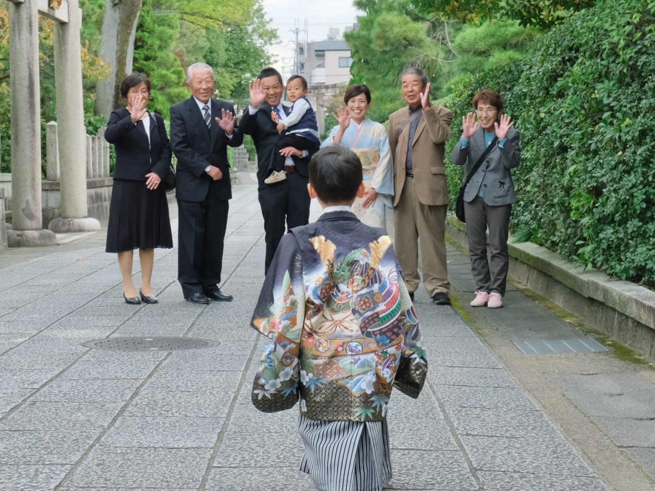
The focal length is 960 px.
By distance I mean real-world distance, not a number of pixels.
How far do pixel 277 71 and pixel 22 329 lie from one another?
2.82 meters

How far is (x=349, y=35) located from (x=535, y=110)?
25.2 meters

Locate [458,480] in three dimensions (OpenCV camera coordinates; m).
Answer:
(0.52, 0.93, 3.80)

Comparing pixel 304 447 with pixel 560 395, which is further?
pixel 560 395

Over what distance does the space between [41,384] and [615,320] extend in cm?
377

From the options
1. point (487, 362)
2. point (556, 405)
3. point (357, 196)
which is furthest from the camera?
point (487, 362)

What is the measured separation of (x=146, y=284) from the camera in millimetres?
8182

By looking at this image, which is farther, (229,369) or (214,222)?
(214,222)

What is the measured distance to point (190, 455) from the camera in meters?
4.06

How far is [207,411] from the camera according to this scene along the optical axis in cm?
474

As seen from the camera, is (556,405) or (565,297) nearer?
(556,405)

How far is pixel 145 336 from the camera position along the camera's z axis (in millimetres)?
6654

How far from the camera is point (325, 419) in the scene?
11.4ft

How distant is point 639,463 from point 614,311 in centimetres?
265

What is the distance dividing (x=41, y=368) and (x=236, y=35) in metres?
50.3

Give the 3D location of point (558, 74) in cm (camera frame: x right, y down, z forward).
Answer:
(194, -143, 805)

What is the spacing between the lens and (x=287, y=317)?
340 centimetres

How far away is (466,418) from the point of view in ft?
15.3

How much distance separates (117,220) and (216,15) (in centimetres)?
2700

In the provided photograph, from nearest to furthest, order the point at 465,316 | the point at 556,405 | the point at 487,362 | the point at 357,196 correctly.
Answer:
the point at 357,196, the point at 556,405, the point at 487,362, the point at 465,316

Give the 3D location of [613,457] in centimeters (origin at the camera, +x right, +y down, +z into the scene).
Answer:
(124, 92, 416)

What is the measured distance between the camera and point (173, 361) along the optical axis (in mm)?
5832

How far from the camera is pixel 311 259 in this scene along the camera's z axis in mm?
3442
